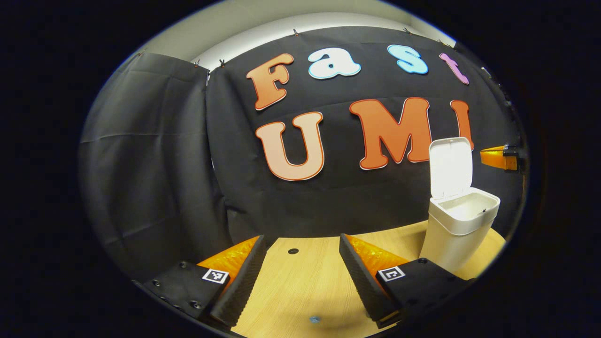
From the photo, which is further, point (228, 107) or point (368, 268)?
point (228, 107)

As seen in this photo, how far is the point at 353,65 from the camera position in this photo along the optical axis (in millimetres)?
439

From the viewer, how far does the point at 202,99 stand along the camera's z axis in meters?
0.54

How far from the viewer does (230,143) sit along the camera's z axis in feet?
1.97

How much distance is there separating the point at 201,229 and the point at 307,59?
0.94 meters

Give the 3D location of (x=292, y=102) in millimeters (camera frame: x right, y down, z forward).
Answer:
(-35, -318, 545)

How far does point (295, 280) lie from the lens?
0.38 metres

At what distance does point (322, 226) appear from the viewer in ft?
2.06

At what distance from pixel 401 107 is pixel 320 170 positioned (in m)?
0.44

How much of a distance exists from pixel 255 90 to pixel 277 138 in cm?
29.0

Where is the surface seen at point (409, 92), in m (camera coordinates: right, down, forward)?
(0.424, -0.352, 0.390)

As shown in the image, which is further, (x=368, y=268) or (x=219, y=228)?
(x=219, y=228)

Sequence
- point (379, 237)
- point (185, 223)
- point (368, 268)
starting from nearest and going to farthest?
point (368, 268), point (185, 223), point (379, 237)

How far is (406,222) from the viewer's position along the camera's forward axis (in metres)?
0.53

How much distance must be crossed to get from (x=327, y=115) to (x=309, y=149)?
167 millimetres

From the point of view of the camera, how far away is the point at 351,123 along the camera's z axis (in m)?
0.51

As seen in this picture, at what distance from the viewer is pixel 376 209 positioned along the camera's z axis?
554 millimetres

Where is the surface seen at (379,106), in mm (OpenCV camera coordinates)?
(292, -280, 459)

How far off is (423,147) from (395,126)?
15.5cm

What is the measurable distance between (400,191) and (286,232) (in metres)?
0.56

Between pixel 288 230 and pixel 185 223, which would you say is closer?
pixel 185 223

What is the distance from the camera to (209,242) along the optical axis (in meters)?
0.49

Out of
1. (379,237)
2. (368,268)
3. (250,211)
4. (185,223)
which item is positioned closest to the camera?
(368,268)
